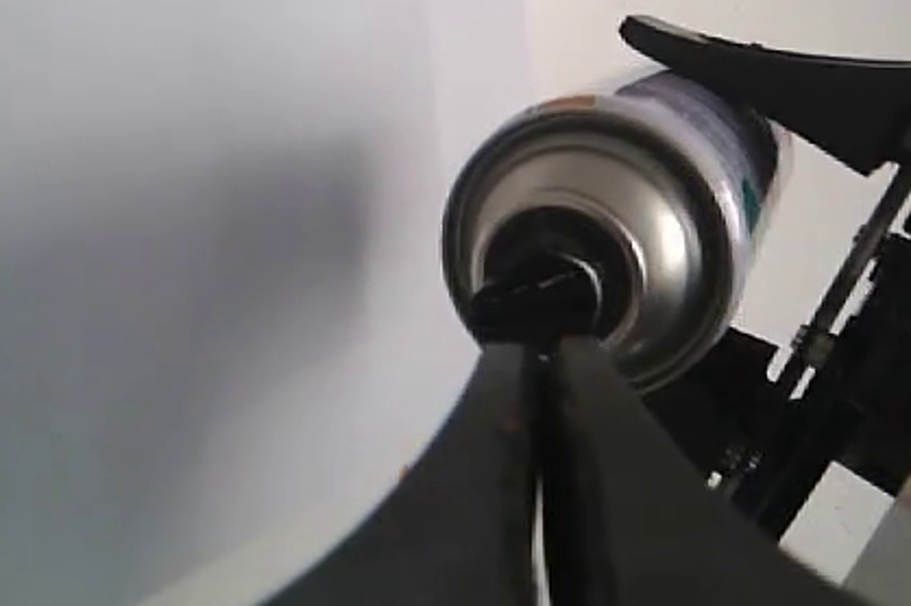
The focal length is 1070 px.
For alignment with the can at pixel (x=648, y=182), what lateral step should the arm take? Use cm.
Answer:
Something like 1.6 cm right.
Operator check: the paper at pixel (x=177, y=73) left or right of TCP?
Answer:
left
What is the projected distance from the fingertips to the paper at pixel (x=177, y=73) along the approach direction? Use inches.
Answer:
7.2 in forward.
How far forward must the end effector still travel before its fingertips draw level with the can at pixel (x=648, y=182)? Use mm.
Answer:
Roughly 57 mm ahead of the tips.
